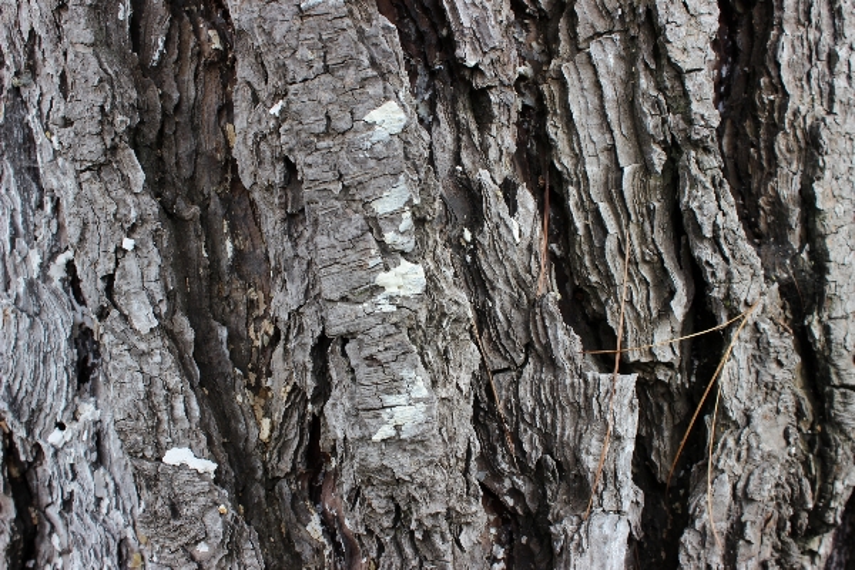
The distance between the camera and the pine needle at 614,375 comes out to 38 centimeters.
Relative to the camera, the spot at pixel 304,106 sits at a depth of 36 centimeters.
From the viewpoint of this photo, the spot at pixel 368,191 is 36 centimeters away.
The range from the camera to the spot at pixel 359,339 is 36 centimeters.
